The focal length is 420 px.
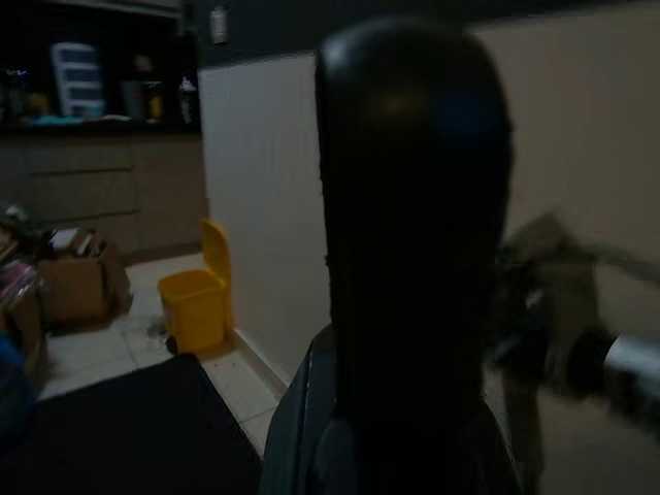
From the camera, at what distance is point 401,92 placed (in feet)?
0.164

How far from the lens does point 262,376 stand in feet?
4.259

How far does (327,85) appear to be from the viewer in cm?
5.3

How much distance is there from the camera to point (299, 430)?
2.69 inches

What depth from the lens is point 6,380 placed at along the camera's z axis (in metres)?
1.041

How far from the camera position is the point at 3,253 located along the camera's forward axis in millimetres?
1283

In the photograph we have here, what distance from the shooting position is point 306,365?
8.1 cm

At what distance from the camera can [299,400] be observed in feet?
0.242

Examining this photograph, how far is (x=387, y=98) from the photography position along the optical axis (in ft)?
0.164

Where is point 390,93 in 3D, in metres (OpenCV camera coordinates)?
(0.007, -0.018, 0.050)

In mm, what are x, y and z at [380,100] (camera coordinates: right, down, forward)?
(5, -17, 50)

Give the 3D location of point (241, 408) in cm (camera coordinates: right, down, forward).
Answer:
(-26.4, 46.2, 119.1)
